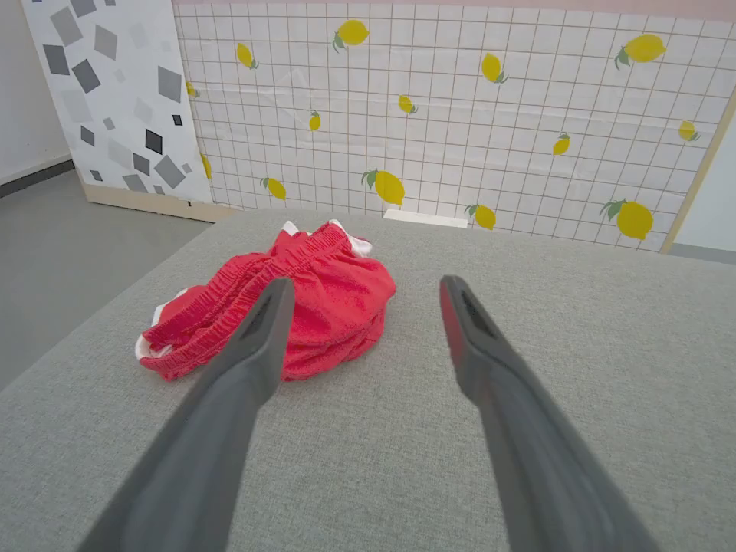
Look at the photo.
depth from camera for pixel (311, 422)
Roughly is fine. Approximately 0.25 metres
From the camera, how far is pixel (698, 450)? Roughly is fine. Approximately 0.23 metres
what depth is pixel (672, 58) at
Roughly is fine. Approximately 0.70 metres
What is the distance between the camera and pixel (243, 183)? Roughly is fine. Approximately 1.10 metres
Pixel (139, 198) vs pixel (428, 251), which is nearer the lens? Pixel (428, 251)
Is pixel (293, 526) at less than 0.4 metres from the camera? Answer yes or no. Yes
How far is pixel (698, 450) away from pixel (311, 422)? Roughly is fine. Approximately 0.24 metres
